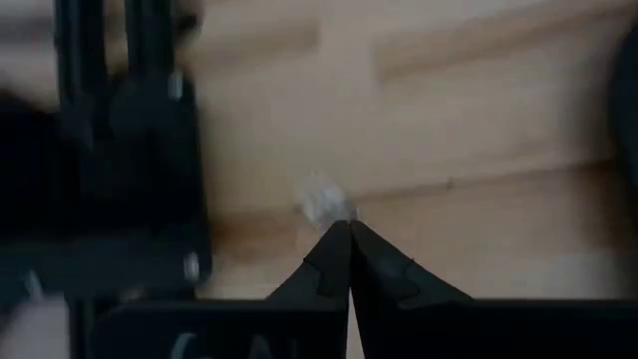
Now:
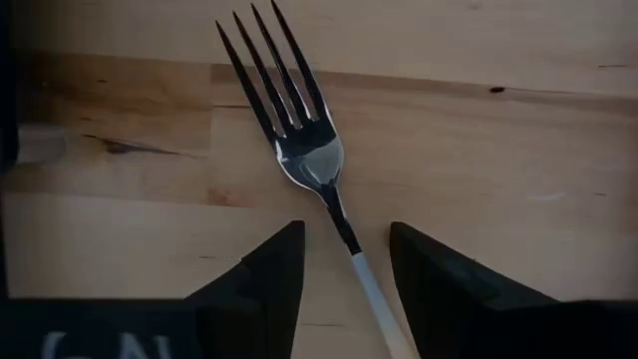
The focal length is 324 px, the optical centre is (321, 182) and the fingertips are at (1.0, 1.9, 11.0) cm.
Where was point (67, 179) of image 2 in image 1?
[225, 280]
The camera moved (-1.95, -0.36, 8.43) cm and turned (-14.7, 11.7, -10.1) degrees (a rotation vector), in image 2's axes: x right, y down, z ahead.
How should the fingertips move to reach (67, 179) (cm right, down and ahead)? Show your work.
Match in image 1: (225, 280)
Lens distortion: small
Corrected for the turn = (225, 280) rotated by (14.7, -11.7, 10.1) degrees = (143, 174)
Disparity in x = 143 - 67 = 76 px
Pixels from centre = 143 - 321 = -178 px
Depth = (focal length * move right - pixels from centre * move ahead) / disparity = (324 * (-1.95) - (-178) * 8.43) / 76 = (-631.8 - (-1500.54)) / 76 = 868.74 / 76 = 11.4 cm
Right of the camera ≈ -9.1 cm
Down from the camera ≈ -0.1 cm
Offset = (right, down, depth) - fingertips = (-9.1, -0.1, 11.4) - (1.0, 1.9, 11.0) = (-10.1, -2.0, 0.4) cm
Between the fingers? no
